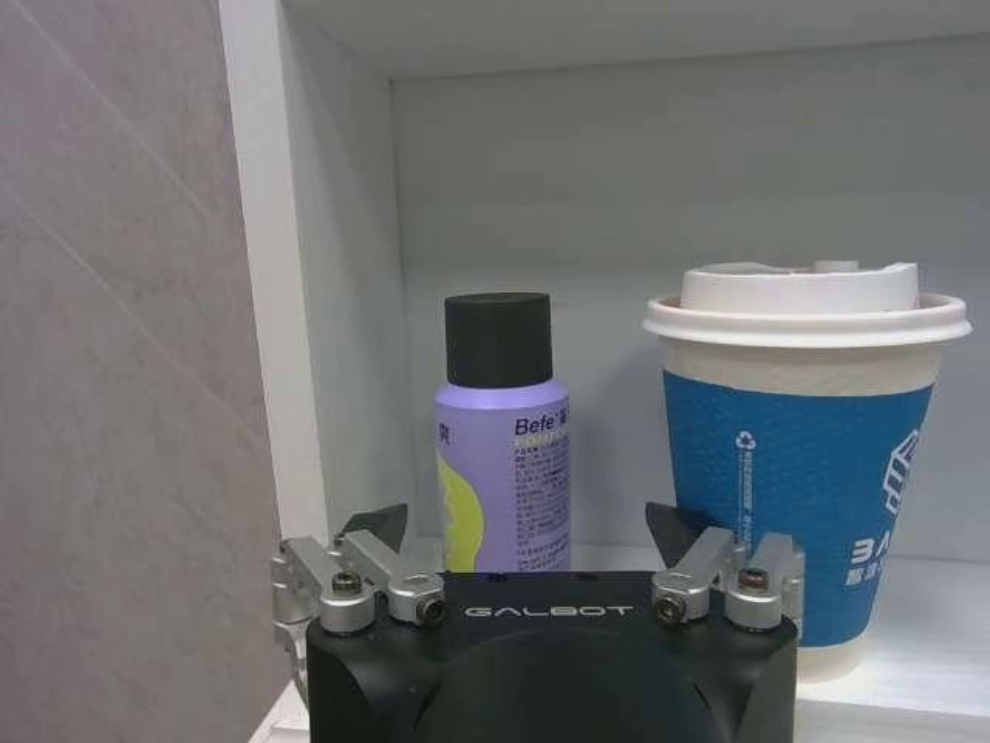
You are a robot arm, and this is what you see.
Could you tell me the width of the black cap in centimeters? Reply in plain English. Around 3.2 centimeters across.
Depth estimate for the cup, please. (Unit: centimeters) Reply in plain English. About 15.9 centimeters.
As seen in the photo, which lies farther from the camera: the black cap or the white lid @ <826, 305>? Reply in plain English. The black cap is further away.
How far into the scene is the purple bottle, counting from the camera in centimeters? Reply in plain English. I'd say 18.4 centimeters.
